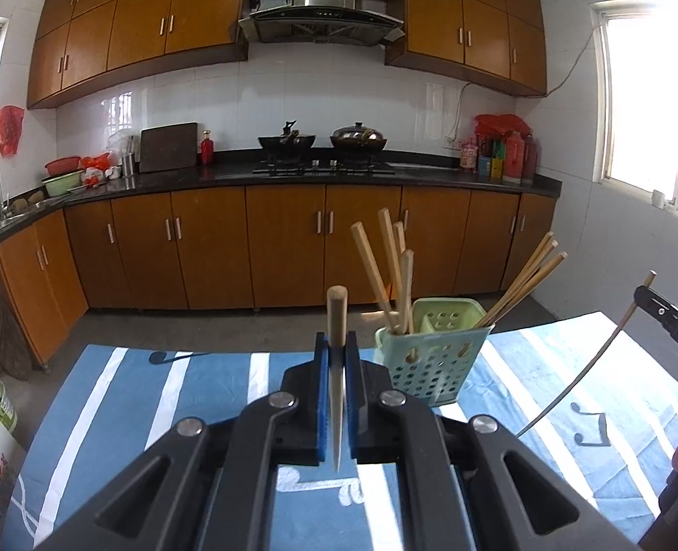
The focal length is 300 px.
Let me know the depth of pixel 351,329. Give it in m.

Roughly 1.54 metres from the viewpoint.

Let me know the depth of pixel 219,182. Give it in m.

Roughly 1.25 metres from the viewpoint.

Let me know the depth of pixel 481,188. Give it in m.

Roughly 1.45 metres from the viewpoint.

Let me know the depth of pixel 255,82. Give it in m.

Roughly 1.51 metres from the viewpoint.

